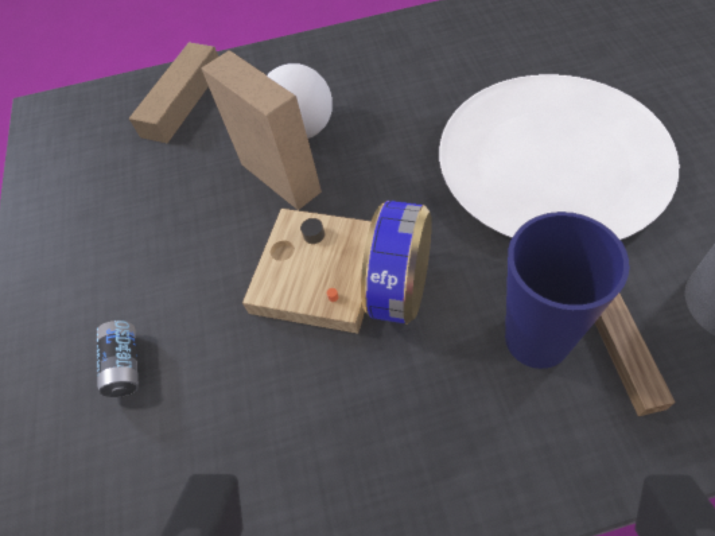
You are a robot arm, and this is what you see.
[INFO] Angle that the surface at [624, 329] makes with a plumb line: 90°
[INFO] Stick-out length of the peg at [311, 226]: 1.1 centimetres
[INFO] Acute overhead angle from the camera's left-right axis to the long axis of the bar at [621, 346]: 79°
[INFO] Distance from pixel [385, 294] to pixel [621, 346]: 16.8 centimetres
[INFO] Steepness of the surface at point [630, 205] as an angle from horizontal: 18°
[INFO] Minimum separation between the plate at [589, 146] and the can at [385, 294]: 4.6 centimetres
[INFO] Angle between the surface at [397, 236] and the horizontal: 9°
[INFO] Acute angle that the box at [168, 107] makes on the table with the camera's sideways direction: 70°
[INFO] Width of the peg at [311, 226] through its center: 1.8 centimetres
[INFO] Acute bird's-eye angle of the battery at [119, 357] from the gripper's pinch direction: 73°
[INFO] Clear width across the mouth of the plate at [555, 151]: 19.8 centimetres
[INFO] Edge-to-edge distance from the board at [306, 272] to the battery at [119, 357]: 8.4 centimetres
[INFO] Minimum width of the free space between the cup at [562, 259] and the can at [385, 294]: 5.8 centimetres
